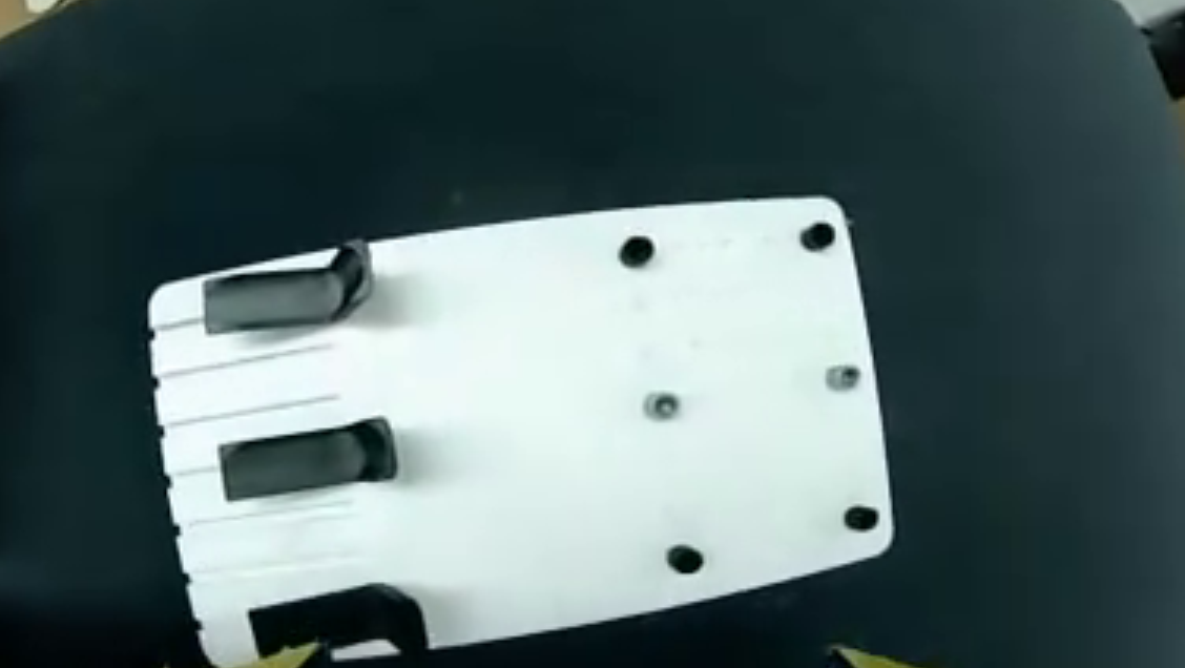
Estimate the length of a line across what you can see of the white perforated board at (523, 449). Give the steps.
Physical span: about 15.7 cm
Endpoints: (492, 229), (549, 628)
Apparent span = sqrt((549 - 492)^2 + (628 - 229)^2) = 403 px
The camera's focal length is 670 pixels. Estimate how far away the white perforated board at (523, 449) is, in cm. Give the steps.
Distance = focal length * physical span / apparent span = 670 * 15.7 / 403 = 26.1 cm
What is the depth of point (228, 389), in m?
0.234
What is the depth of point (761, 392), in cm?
26.2
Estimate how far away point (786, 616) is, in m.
0.270
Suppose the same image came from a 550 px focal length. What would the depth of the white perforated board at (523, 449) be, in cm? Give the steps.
Distance = focal length * physical span / apparent span = 550 * 15.7 / 403 = 21.4 cm
